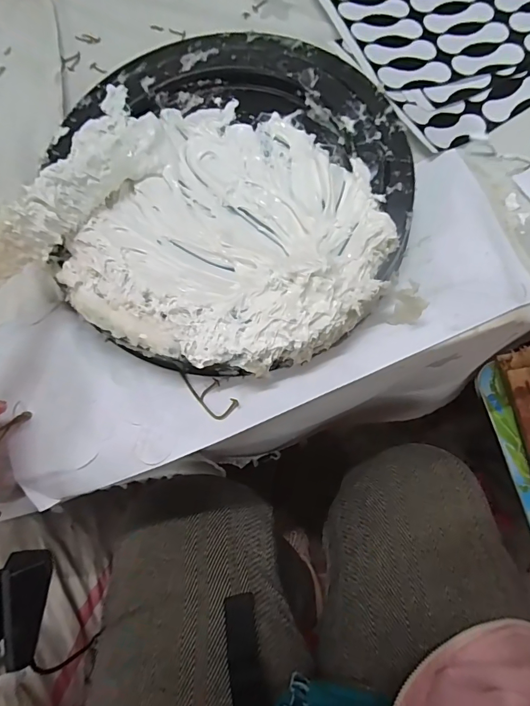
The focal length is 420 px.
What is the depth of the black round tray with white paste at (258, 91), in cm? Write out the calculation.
Edges: (63, 120), (408, 240)
Real size ≈ 28.1 cm
Size in pixels = √((408 - 63)² + (240 - 120)²) = 365 px
Distance = focal length × real size / size in pixels = 420 × 28.1 / 365 = 32.3 cm
